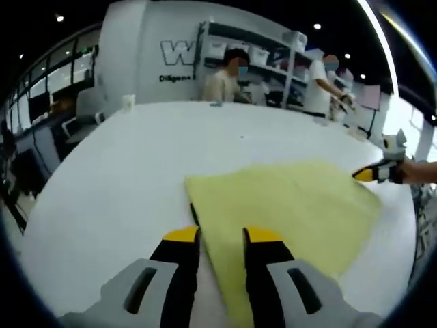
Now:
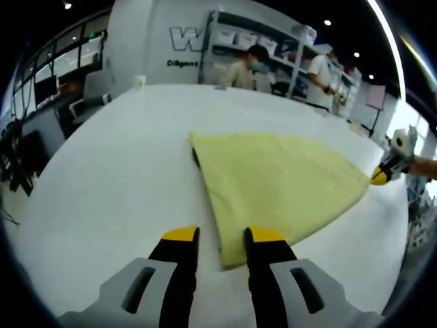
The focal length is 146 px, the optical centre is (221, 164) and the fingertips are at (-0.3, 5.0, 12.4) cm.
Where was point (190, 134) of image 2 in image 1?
[187, 180]
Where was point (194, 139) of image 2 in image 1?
[192, 190]
